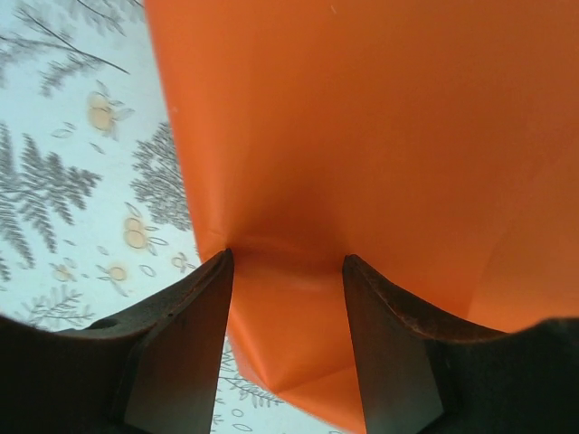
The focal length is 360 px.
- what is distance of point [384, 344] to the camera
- Maybe 8.4 centimeters.
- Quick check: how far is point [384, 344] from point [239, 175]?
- ~9.3 centimeters
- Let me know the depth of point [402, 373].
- That's 7.1 centimeters.
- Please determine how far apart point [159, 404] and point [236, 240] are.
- My estimate is 9.2 centimeters.
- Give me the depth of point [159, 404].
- 7.0 centimeters.
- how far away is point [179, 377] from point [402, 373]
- 4.9 centimeters or so.
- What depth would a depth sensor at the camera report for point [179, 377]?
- About 8.0 centimeters from the camera.
